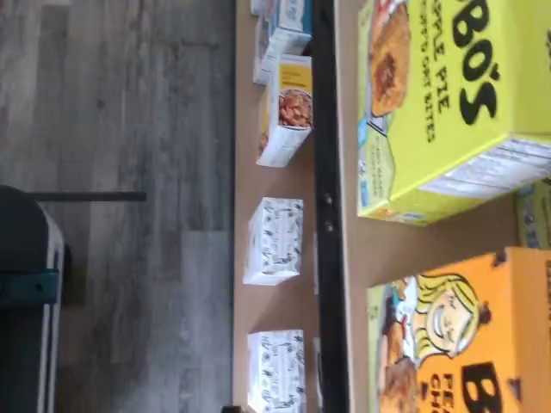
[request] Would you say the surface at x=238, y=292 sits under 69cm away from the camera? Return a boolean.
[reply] false
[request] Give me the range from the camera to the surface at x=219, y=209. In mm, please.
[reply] 1078mm
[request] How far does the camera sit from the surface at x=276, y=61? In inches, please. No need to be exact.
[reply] 35in
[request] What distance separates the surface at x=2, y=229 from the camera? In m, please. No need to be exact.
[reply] 0.66m
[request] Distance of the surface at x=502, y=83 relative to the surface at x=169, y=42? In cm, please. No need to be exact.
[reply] 106cm
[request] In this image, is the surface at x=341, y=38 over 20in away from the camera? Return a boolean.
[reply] false
